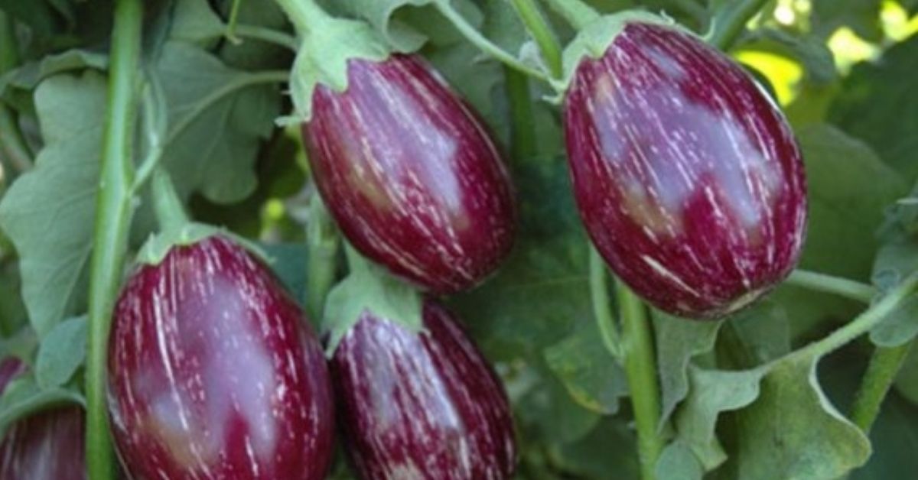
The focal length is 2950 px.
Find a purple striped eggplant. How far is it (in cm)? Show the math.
Location: (685, 173)
Edges: (616, 36), (748, 303)
Size in the image = √((748 − 616)² + (303 − 36)²) = 298 px
Real size ≈ 9.2 cm
Distance from the camera = focal length × real size ÷ size in the image = 2950 × 9.2 ÷ 298 = 91.1 cm
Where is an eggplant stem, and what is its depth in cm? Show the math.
Location: (877, 384)
Edges: (857, 425), (909, 341)
Size in the image = √((909 − 857)² + (425 − 341)²) = 99 px
Real size ≈ 3.4 cm
Distance from the camera = focal length × real size ÷ size in the image = 2950 × 3.4 ÷ 99 = 101.3 cm
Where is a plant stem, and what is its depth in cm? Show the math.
Location: (320, 257)
Edges: (317, 192), (317, 319)
Size in the image = 319 − 192 = 127 px
Real size ≈ 4.5 cm
Distance from the camera = focal length × real size ÷ size in the image = 2950 × 4.5 ÷ 127 = 104.5 cm
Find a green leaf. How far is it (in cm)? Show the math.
Location: (213, 122)
Edges: (202, 50), (228, 201)
Size in the image = √((228 − 202)² + (201 − 50)²) = 153 px
Real size ≈ 5.9 cm
Distance from the camera = focal length × real size ÷ size in the image = 2950 × 5.9 ÷ 153 = 113.8 cm
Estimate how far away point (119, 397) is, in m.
0.96
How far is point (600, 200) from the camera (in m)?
0.91
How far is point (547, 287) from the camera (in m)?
1.06
